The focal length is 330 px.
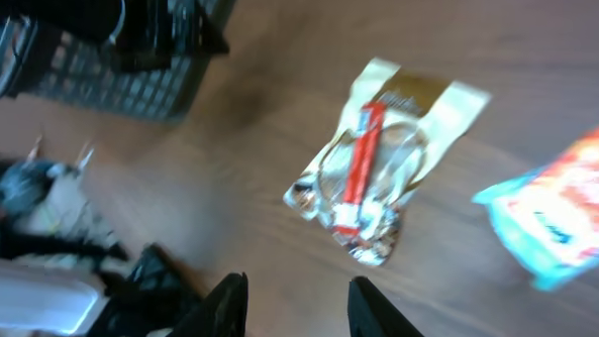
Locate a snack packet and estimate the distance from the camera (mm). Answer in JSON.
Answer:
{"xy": [576, 202], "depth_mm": 194}

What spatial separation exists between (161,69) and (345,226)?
325mm

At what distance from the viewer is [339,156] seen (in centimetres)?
42.5

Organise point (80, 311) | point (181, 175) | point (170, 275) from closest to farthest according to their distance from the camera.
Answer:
point (80, 311)
point (170, 275)
point (181, 175)

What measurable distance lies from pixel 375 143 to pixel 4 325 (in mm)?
448

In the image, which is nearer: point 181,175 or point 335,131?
point 335,131

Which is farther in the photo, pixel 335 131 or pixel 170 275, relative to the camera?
pixel 170 275

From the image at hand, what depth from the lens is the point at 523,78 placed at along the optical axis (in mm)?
340

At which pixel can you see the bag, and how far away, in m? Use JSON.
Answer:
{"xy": [378, 156], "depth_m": 0.381}

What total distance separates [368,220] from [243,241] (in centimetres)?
21.9

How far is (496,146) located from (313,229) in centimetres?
23.6

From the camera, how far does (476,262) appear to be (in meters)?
0.33

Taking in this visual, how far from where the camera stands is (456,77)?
1.245 ft

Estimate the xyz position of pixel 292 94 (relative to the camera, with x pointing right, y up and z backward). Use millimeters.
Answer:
(-11, 116, -514)

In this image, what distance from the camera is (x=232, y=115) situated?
0.58 metres

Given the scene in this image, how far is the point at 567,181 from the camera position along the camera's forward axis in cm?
19.8

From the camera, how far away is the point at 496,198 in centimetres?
24.3

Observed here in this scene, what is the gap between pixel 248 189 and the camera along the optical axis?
0.52 metres

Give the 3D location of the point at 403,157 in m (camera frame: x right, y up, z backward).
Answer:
(0.117, 0.012, -0.369)
